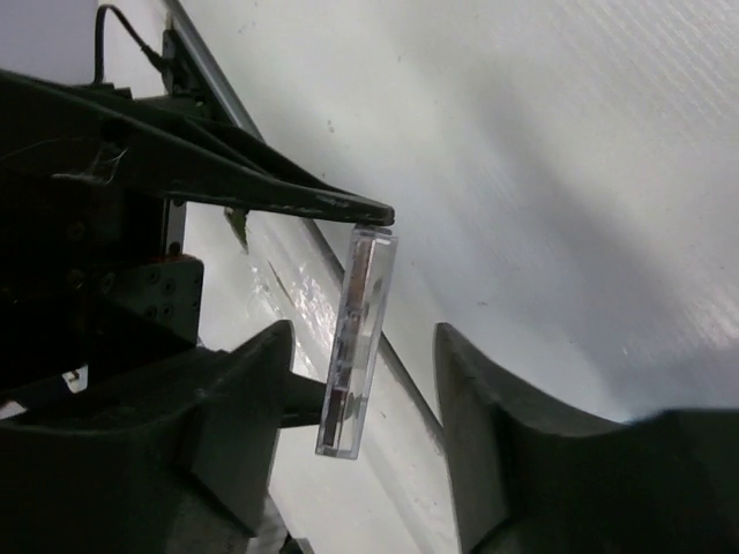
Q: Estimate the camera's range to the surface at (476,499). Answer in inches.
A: Roughly 3.0 inches from the viewpoint.
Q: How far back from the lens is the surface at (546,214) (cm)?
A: I'd say 21.7 centimeters.
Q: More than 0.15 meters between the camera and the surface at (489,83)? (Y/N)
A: Y
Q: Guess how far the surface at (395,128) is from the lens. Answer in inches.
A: I'd estimate 10.8 inches.
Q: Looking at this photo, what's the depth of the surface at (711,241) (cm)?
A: Estimated at 16.9 centimeters.
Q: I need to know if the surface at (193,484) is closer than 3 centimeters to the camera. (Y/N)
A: N
